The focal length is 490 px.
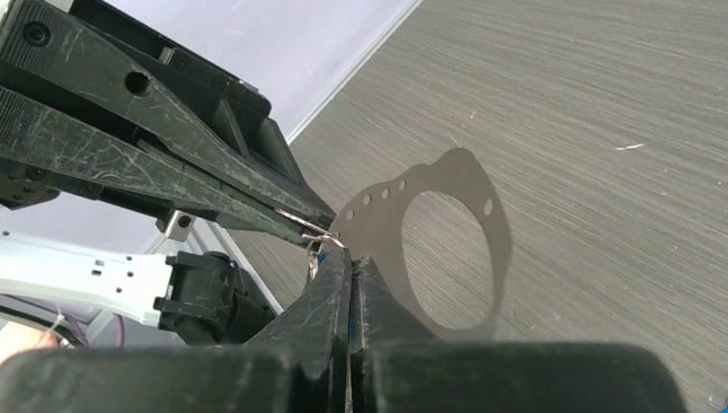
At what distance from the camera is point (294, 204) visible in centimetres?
16.3

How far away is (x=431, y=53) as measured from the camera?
70.8 cm

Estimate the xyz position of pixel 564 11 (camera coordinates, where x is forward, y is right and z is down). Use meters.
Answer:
(0.617, 0.254, -0.247)

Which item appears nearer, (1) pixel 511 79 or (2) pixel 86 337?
(1) pixel 511 79

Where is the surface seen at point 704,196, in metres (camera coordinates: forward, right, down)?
(0.422, 0.297, -0.008)

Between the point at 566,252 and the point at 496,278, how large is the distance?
70 millimetres

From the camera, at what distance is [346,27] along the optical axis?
830 millimetres

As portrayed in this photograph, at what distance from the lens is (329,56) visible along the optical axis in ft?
2.75

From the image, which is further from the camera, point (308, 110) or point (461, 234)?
point (308, 110)

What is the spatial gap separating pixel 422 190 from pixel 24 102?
1.507 ft

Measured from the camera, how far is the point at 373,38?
0.81 metres

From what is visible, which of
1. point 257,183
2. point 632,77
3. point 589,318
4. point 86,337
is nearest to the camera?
point 257,183

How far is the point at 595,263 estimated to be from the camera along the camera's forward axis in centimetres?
44.2

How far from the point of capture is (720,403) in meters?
0.35

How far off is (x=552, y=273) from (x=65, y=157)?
412 mm

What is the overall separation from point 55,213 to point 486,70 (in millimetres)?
644

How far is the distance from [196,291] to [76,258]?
0.12 metres

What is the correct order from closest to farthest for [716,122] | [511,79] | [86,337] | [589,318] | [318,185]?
[589,318]
[716,122]
[511,79]
[318,185]
[86,337]

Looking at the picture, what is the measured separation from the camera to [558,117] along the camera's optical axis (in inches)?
21.26

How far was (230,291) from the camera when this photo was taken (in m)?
0.51

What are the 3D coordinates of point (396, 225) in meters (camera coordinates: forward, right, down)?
(0.573, 0.038, 0.022)

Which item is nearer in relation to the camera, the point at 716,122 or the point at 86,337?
the point at 716,122

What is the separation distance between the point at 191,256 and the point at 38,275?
0.13 metres
